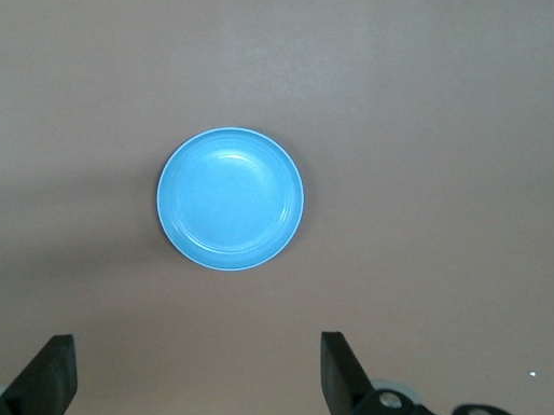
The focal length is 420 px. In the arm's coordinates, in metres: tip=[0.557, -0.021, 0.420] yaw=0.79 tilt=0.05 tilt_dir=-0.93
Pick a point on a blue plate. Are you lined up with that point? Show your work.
Blue plate: pixel (230, 190)
Where the gripper would land: (218, 180)
Error right in the picture ≈ 0.016 m
Error up in the picture ≈ -0.014 m
Picture right, in the arm's axes = (cos(yaw), sin(yaw)) = (cos(0.79), sin(0.79)) = (0.704, 0.710)
Picture up, in the arm's axes = (-sin(yaw), cos(yaw)) = (-0.710, 0.704)
Move = error right × picture right + error up × picture up = 0.016 × (0.704, 0.710) + (-0.014) × (-0.710, 0.704) = (0.021, 0.002) m
Goal = tip + move = (0.557, -0.021) + (0.021, 0.002) = (0.578, -0.019) m
Length of the move = √(0.021² + 0.002²) = 0.021 m
Lined up (within 0.02 m)? 0.021 ≥ 0.02, so no
